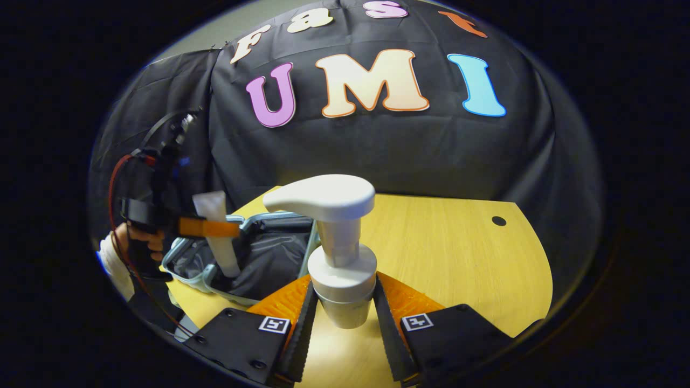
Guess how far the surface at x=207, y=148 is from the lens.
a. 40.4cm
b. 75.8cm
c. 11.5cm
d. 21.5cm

b

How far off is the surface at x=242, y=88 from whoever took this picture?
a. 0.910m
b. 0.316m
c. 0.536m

c

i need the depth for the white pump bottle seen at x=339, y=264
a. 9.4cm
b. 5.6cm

a

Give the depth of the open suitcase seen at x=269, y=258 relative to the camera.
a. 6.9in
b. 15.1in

b

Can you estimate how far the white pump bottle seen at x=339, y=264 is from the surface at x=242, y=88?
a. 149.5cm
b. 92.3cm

b

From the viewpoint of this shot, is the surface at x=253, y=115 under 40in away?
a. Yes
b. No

a

